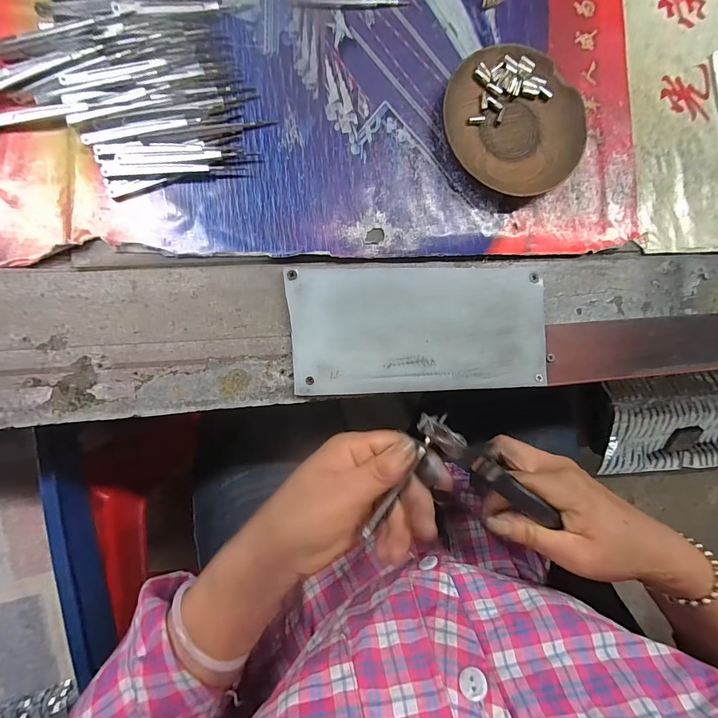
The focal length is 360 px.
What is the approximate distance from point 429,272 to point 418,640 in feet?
0.81

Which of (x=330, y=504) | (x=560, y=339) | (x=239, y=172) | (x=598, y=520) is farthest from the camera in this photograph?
(x=560, y=339)

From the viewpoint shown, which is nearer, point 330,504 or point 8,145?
point 330,504

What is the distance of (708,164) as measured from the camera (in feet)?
1.05

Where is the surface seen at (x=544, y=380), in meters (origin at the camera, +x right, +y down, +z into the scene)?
(0.147, 0.017, 0.289)

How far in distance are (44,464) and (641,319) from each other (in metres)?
0.55

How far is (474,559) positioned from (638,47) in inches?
18.13

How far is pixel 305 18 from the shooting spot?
10.80 inches

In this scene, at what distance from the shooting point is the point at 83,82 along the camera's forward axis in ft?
0.79

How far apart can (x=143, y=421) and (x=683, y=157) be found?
774 millimetres

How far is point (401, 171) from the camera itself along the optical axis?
0.28m

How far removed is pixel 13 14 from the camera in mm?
256

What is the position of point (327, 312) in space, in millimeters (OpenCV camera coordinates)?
(-23, -34, 266)

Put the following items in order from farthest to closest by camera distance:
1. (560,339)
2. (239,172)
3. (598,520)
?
1. (560,339)
2. (239,172)
3. (598,520)

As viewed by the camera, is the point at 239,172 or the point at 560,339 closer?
the point at 239,172

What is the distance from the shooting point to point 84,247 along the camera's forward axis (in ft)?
0.82

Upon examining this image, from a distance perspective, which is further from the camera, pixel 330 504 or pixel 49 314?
pixel 49 314

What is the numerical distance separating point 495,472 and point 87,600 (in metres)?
0.41

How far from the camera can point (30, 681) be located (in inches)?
15.04

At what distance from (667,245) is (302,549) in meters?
0.38

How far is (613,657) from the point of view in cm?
21.6

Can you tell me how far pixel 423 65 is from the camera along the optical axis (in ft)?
0.94

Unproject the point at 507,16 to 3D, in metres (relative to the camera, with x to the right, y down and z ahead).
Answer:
(0.121, -0.278, 0.296)
